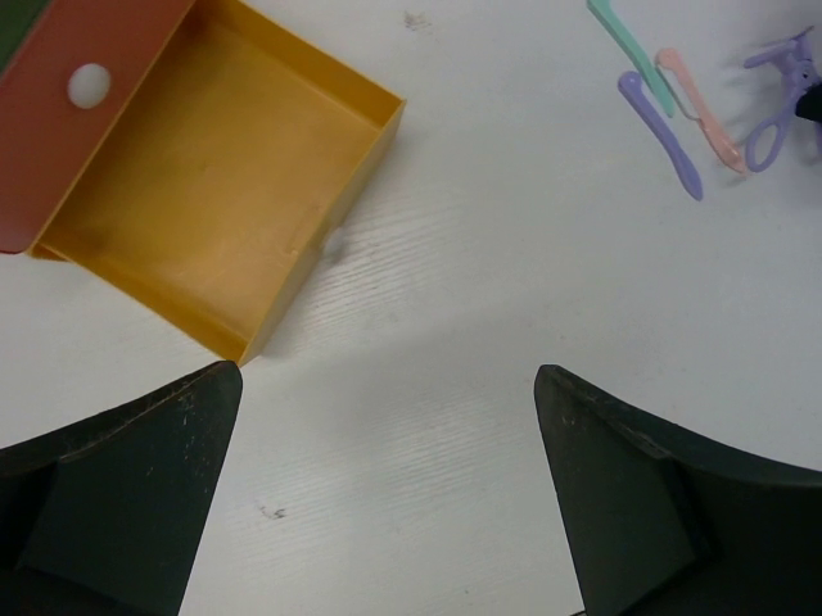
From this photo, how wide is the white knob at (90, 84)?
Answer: 1.8 centimetres
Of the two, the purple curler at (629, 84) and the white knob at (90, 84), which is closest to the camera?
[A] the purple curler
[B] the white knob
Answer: B
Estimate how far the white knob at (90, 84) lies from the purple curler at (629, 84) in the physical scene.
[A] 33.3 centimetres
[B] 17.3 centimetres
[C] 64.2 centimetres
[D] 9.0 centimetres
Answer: A
